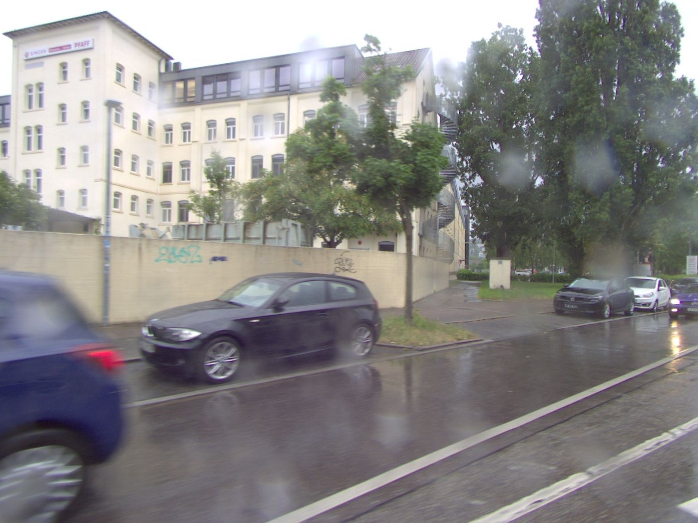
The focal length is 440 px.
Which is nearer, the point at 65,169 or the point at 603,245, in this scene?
the point at 603,245

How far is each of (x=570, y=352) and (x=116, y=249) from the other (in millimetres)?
14886

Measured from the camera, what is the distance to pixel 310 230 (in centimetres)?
1665

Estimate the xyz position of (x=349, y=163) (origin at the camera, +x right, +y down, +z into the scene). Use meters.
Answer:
(0.00, -2.16, 10.28)

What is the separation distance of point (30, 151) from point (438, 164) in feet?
140

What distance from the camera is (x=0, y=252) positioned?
818 centimetres

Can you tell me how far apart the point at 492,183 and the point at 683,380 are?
4783cm

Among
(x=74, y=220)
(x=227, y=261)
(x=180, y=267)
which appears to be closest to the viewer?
(x=180, y=267)

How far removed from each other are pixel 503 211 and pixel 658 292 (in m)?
23.4

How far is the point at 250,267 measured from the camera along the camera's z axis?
11.9m

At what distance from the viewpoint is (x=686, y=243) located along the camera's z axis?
7735 cm

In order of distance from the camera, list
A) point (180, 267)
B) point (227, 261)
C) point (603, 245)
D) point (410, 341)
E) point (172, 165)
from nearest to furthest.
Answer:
point (410, 341) → point (180, 267) → point (227, 261) → point (603, 245) → point (172, 165)

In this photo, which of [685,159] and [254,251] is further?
[685,159]

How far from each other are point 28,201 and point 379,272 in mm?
19710

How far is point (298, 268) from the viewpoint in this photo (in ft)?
42.3

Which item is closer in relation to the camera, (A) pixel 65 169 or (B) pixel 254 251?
(B) pixel 254 251

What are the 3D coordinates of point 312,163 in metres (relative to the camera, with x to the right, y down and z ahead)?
(-0.90, -2.31, 10.92)

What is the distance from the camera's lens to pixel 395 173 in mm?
9277

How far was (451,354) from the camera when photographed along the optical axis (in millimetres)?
10186

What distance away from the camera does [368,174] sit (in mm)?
9403

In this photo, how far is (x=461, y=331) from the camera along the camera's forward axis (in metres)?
10.3

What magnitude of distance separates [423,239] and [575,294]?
30.3 meters

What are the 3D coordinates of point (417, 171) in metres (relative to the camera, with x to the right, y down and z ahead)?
(1.55, -1.98, 10.28)
